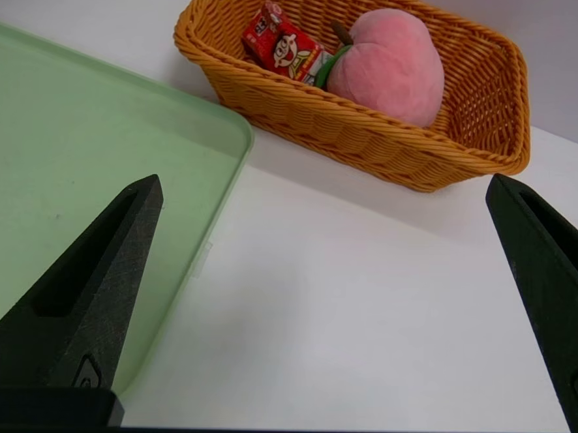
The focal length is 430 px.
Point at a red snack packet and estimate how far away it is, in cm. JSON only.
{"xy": [290, 54], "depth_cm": 38.2}
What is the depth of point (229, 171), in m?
0.360
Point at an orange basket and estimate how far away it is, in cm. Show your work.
Pixel: (406, 153)
Endpoints: (187, 7), (529, 139)
Span in the image = √((529 − 187)² + (139 − 7)²) = 367 px
Real span ≈ 29.0 cm
Depth = focal length × real span / span in the image = 430 × 29.0 / 367 = 34.0 cm
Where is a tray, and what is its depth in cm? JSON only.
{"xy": [20, 130], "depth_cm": 33.9}
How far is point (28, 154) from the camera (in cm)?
32.9
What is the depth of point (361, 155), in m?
0.373
